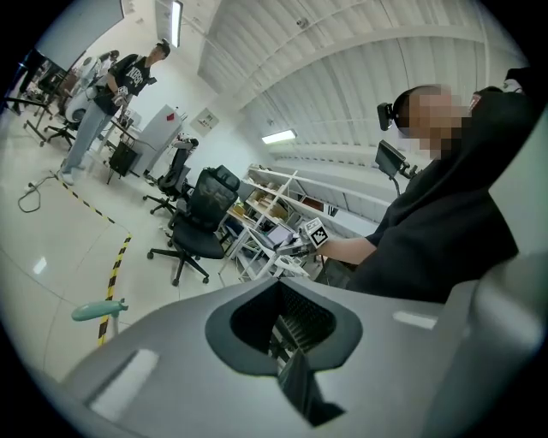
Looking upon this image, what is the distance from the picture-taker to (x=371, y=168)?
2101 millimetres

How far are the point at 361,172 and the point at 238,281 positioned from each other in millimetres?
2924

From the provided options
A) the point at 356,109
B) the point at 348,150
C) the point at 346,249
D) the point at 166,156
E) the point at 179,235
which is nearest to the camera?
the point at 346,249

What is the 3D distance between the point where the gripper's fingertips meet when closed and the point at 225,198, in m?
1.52

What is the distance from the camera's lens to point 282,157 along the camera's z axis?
13.800ft

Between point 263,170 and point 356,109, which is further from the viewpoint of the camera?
point 263,170

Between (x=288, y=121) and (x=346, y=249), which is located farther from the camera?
(x=288, y=121)

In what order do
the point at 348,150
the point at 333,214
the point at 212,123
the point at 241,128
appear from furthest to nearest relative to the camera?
1. the point at 333,214
2. the point at 241,128
3. the point at 212,123
4. the point at 348,150

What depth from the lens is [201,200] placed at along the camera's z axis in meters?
1.28

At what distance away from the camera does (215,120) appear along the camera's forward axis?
265.9 centimetres

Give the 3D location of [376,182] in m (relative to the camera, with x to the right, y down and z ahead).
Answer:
(1.781, -0.606, 1.932)

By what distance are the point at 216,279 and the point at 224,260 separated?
600 mm

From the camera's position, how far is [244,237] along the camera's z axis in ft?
6.19

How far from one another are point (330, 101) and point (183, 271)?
3023mm

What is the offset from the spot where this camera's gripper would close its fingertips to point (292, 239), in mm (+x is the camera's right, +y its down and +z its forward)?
(52, 31, 367)

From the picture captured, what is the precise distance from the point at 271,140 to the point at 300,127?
2.501 ft

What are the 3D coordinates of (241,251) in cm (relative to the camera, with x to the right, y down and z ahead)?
(-63.0, 63.4, 227.8)

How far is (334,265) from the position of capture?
46.67 inches

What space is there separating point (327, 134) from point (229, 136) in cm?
247.0

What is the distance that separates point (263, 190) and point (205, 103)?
2.69 meters

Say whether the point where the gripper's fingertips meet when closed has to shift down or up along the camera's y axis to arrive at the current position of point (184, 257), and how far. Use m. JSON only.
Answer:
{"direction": "down", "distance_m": 0.371}

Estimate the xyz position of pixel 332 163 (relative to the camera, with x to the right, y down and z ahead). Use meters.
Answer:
(1.316, -1.236, 2.763)

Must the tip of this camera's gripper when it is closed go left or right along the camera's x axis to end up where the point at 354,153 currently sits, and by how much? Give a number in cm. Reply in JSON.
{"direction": "right", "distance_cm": 138.2}

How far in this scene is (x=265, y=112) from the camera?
2591mm

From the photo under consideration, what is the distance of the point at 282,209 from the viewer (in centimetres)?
249.8

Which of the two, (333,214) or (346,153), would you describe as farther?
(333,214)

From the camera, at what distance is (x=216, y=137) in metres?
2.85
